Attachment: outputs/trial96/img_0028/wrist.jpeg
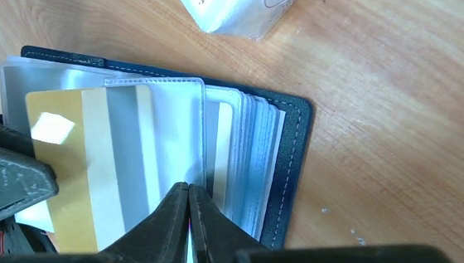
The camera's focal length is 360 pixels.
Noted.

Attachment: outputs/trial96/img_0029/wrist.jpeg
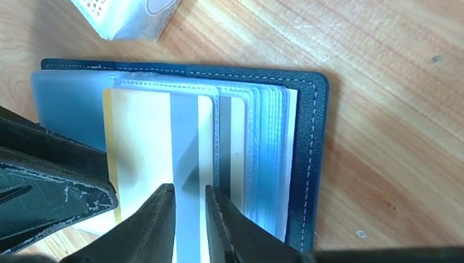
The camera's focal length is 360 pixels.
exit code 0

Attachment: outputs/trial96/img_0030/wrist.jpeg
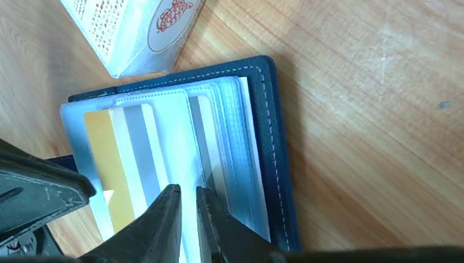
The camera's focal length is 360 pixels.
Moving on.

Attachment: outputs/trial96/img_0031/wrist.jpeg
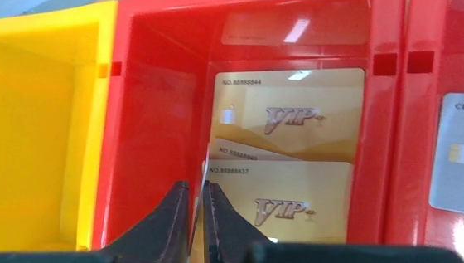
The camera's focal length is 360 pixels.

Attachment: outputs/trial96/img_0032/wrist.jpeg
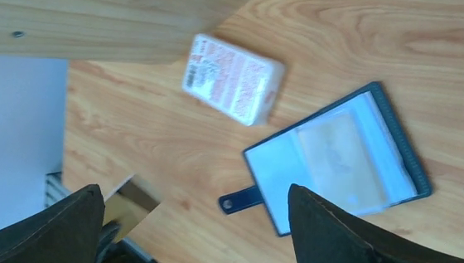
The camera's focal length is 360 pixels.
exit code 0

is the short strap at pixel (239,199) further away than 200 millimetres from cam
Yep.
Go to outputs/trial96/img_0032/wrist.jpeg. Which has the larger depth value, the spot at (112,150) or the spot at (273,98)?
The spot at (112,150).
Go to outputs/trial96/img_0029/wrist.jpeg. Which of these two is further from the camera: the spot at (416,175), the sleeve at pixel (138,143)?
The sleeve at pixel (138,143).
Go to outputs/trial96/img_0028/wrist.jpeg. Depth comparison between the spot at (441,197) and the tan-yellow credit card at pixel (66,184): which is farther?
The tan-yellow credit card at pixel (66,184).
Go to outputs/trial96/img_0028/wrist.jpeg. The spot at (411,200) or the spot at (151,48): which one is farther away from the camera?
The spot at (151,48).
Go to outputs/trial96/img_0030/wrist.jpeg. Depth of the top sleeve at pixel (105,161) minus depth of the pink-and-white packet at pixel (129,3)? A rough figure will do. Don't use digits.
Sixty-two millimetres.
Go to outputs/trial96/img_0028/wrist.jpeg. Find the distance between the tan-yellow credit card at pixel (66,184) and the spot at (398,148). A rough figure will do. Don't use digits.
One hundred twenty-eight millimetres.
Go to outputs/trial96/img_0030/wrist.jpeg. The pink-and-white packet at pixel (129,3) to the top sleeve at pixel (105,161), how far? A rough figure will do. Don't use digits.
Ninety-two millimetres.
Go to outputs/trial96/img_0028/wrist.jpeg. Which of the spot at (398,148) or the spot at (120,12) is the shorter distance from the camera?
The spot at (398,148).
